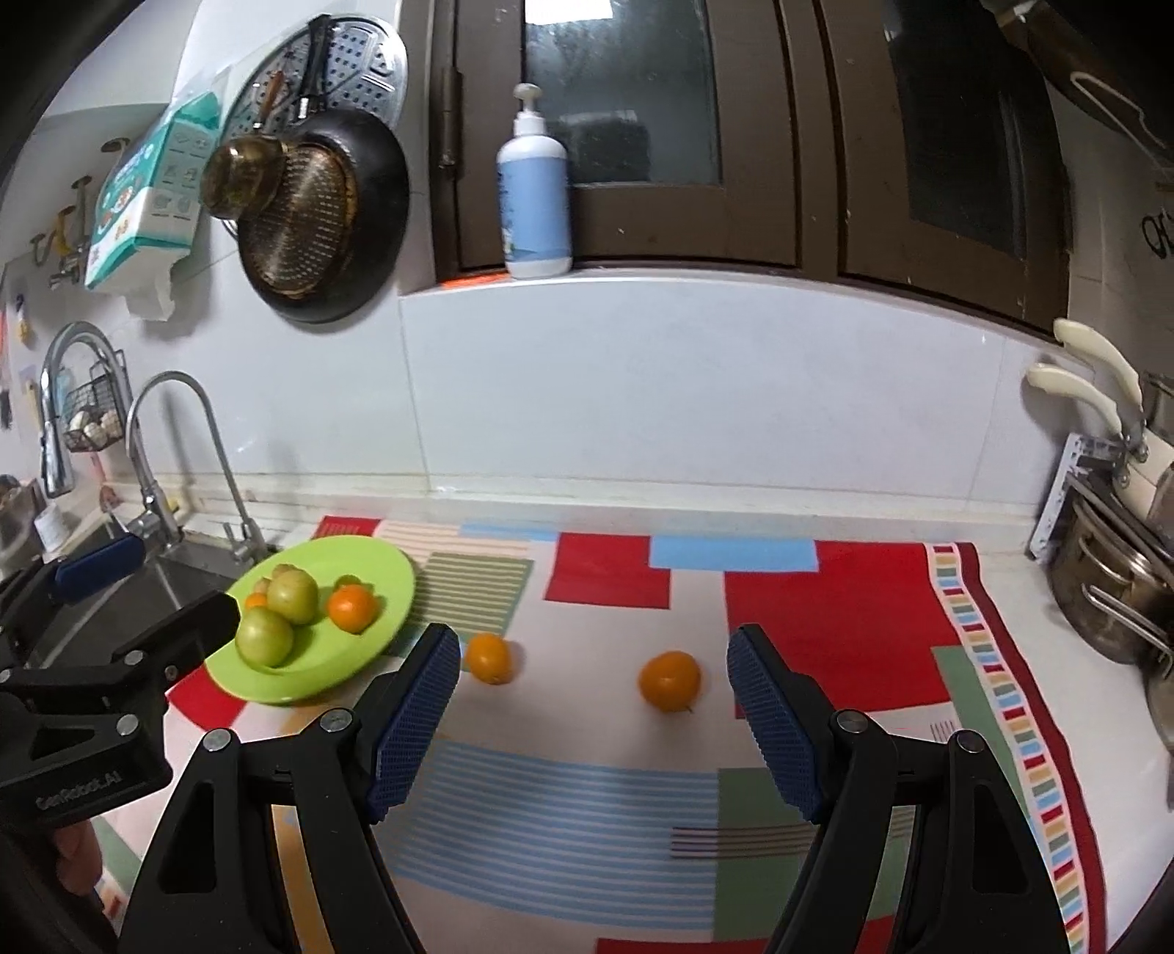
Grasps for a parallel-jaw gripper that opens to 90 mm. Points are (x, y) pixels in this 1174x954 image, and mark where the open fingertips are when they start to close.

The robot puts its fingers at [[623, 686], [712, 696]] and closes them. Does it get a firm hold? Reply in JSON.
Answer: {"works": true}

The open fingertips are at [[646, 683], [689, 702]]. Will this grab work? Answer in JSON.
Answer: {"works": false, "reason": "too_narrow"}

